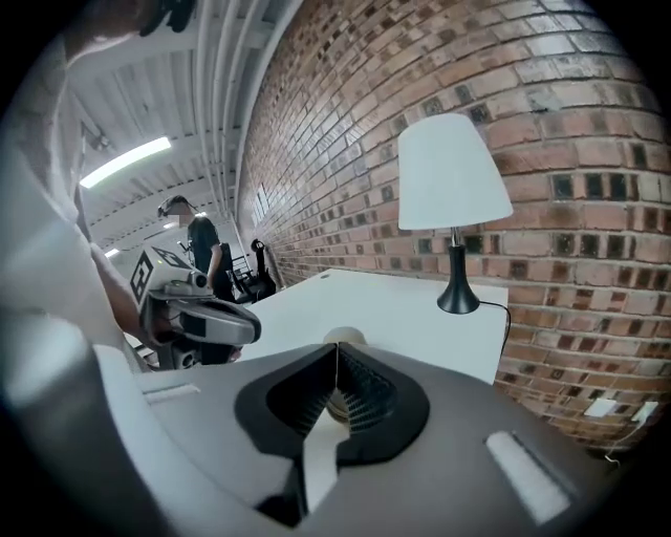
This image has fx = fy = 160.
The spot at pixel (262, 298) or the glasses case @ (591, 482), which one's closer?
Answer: glasses case not found
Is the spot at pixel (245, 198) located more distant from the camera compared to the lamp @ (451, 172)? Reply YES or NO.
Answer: YES
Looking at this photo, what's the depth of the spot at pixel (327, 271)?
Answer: 88.8 centimeters
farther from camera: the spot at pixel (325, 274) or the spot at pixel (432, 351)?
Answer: the spot at pixel (325, 274)
